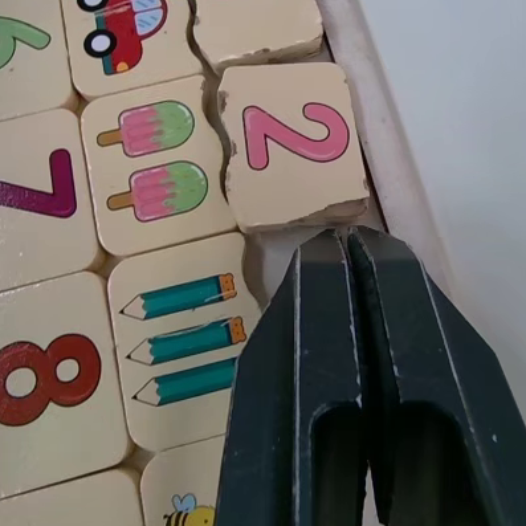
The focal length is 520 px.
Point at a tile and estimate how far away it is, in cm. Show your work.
Location: (36, 347)
Edges: (22, 289), (53, 483)
Size in pixels = √((53 - 22)² + (483 - 289)²) = 196 px
Real size ≈ 3.5 cm
Distance = focal length × real size / size in pixels = 520 × 3.5 / 196 = 9.3 cm
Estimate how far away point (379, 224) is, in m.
0.11
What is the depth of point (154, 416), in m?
0.09
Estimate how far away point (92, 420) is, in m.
0.09
